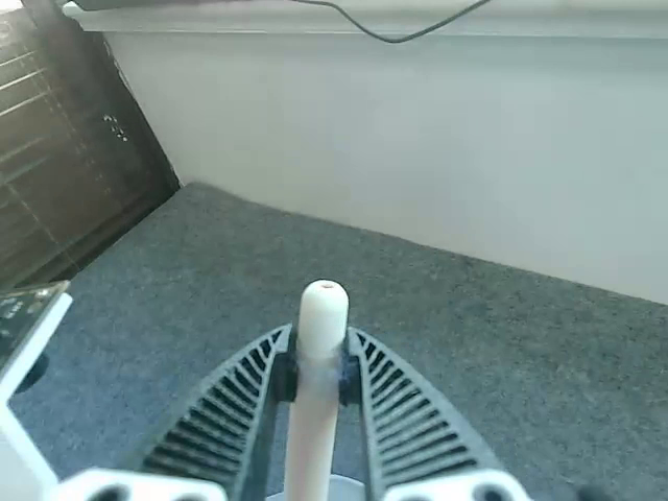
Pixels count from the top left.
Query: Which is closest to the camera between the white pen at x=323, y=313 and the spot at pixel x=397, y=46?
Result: white pen at x=323, y=313
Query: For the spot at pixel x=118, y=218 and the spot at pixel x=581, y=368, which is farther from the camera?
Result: spot at pixel x=118, y=218
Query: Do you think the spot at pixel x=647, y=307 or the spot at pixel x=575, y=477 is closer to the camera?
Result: spot at pixel x=575, y=477
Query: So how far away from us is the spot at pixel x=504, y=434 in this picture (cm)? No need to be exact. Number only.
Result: 37
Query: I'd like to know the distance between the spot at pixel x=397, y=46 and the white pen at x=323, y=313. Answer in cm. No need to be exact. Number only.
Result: 33
